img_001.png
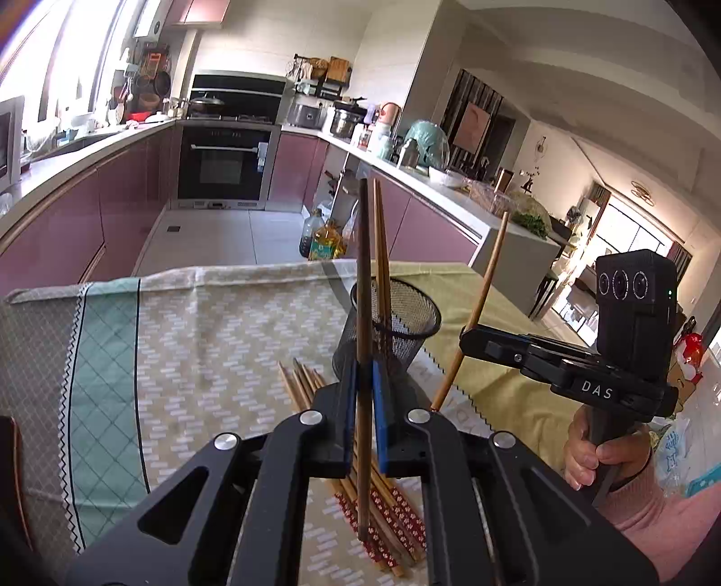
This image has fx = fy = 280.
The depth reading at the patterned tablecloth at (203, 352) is 0.25 metres.
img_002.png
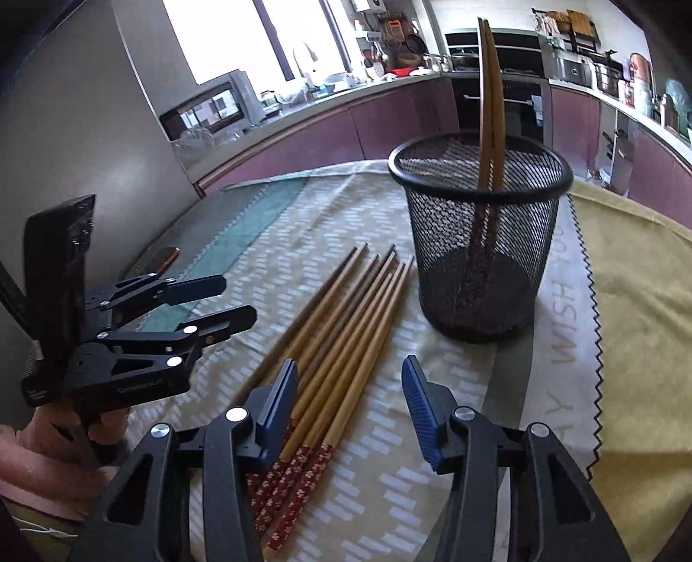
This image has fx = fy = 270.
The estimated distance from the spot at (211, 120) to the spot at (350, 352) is 0.92 metres.
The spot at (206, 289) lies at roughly 0.20 metres from the camera.
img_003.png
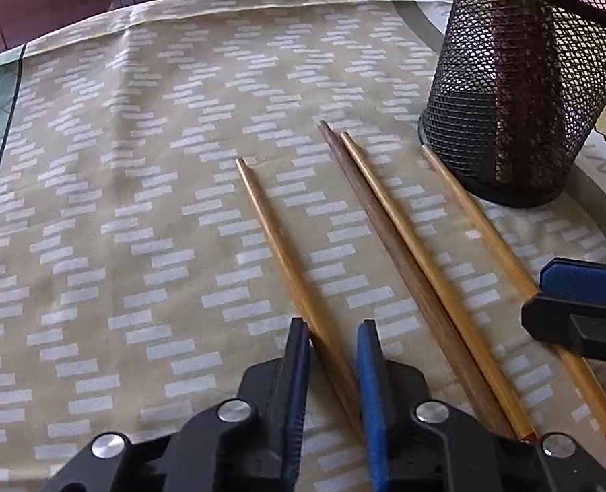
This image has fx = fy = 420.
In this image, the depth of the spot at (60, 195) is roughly 0.16 metres.
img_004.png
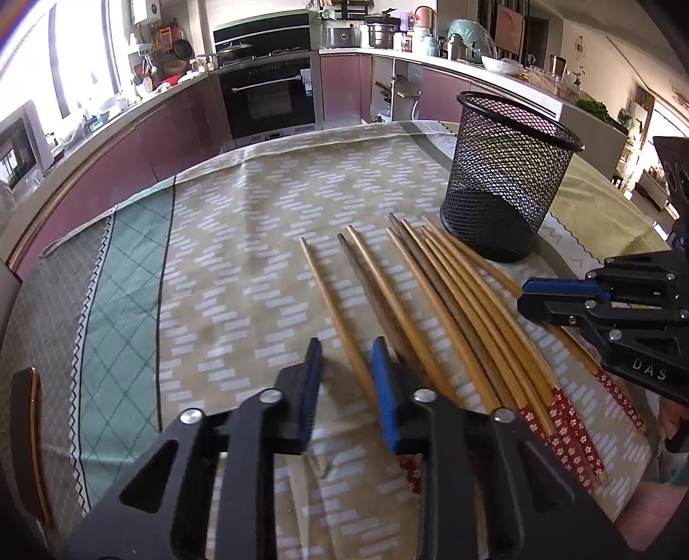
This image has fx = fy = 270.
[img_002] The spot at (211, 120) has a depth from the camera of 0.65 metres.
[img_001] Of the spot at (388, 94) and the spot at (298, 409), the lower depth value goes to the spot at (298, 409).
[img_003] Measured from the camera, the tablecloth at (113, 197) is 0.16 metres away.
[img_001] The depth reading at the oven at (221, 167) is 1.91 metres.
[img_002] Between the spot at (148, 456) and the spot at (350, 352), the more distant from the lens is the spot at (350, 352).
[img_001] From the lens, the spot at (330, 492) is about 0.18 metres away.
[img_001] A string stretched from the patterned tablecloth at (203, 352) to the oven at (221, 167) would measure 2.22 metres.
